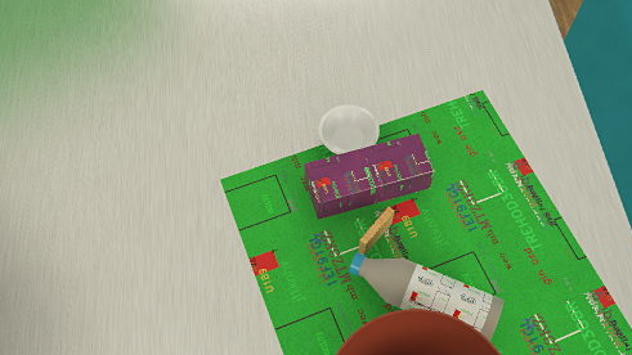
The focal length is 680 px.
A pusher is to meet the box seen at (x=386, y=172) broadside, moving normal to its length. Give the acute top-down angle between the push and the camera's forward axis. 17°
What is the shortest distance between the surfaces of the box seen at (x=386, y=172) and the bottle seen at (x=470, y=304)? 0.076 m
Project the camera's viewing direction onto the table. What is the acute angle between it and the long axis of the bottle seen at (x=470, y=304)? 65°
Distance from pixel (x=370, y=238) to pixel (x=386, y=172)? 0.100 m
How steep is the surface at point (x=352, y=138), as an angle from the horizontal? 0°
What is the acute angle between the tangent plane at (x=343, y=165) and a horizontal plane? 0°
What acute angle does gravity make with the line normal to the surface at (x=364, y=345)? 78°
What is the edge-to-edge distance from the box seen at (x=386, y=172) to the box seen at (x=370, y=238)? 0.028 m
